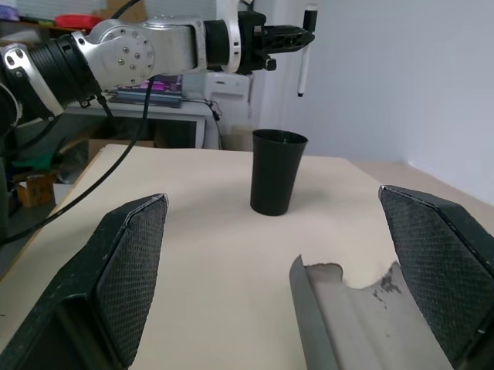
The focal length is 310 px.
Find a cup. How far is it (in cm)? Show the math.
Location: (275, 196)
Opposite edges: (252, 171), (296, 173)
Apparent size = √((296 - 252)² + (173 - 171)²) = 44 px
Real size ≈ 6.3 cm
Depth = focal length · real size / apparent size = 310 · 6.3 / 44 = 44.4 cm
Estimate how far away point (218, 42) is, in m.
0.323
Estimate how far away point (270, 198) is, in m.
0.441
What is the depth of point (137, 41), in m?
0.284
